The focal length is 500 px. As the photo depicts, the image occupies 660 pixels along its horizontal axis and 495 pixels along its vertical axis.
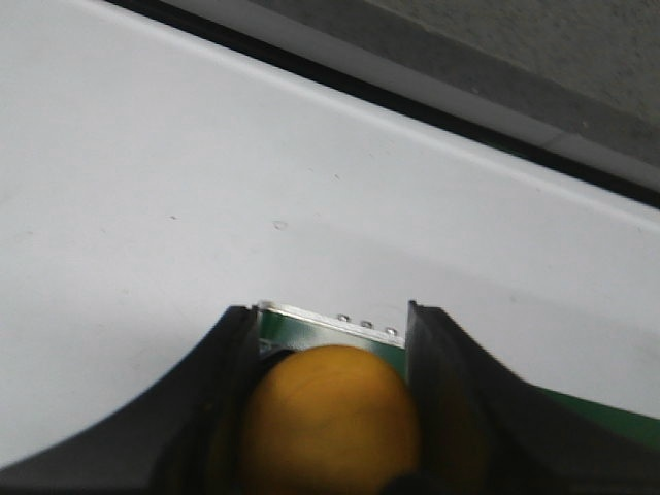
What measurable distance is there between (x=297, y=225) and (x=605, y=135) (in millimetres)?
214

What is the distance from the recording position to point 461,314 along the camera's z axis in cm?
36.3

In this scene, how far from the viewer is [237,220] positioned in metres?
0.34

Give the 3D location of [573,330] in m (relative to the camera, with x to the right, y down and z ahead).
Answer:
(0.182, 0.079, 0.382)

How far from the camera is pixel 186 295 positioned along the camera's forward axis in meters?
0.32

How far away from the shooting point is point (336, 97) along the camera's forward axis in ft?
1.27

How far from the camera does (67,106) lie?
0.34 metres

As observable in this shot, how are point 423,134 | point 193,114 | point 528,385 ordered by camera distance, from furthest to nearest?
point 423,134 > point 193,114 > point 528,385

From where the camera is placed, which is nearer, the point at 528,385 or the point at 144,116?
the point at 528,385

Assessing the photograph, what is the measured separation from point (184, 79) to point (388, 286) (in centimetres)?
20.6

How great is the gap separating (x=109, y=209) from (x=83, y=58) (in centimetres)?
11.1

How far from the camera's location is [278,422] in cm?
10.2

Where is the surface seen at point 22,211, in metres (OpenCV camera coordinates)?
(-0.188, -0.008, 0.311)

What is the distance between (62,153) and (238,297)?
0.15 m

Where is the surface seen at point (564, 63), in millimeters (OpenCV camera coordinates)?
(148, -102, 324)

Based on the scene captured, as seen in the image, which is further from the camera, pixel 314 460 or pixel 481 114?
pixel 481 114

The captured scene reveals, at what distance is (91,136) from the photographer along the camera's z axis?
334 millimetres

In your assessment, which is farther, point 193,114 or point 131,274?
point 193,114

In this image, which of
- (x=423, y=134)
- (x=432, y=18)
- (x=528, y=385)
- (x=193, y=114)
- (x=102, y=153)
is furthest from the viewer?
(x=423, y=134)

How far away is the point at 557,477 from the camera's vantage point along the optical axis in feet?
0.20

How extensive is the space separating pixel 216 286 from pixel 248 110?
130 mm

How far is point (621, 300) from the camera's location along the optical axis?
0.40 metres

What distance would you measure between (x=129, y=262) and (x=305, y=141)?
14.7 centimetres
